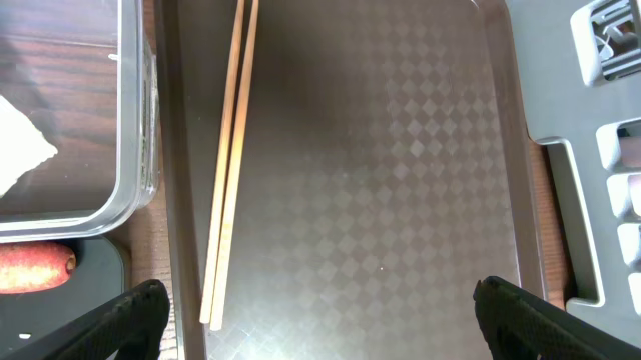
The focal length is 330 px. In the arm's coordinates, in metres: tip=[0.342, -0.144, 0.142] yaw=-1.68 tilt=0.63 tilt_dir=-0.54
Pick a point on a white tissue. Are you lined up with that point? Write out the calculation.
White tissue: pixel (25, 148)
Spot straight below the gripper: (261, 247)
Gap right in the image ≈ -0.142 m
Gap up in the image ≈ 0.061 m
Image right, in the arm's axes = (cos(yaw), sin(yaw)) = (cos(-1.68), sin(-1.68)) = (-0.109, -0.994)
Image up, in the arm's axes = (-sin(yaw), cos(yaw)) = (0.994, -0.109)
Move = gap right · image right + gap up · image up = -0.142 · (-0.109, -0.994) + 0.061 · (0.994, -0.109) = (0.076, 0.134) m
New position = tip + move = (0.342, -0.144) + (0.076, 0.134) = (0.418, -0.010) m
Distance to move = √(0.076² + 0.134²) = 0.154 m
Lined up (within 0.02 m)? 0.154 ≥ 0.02, so no
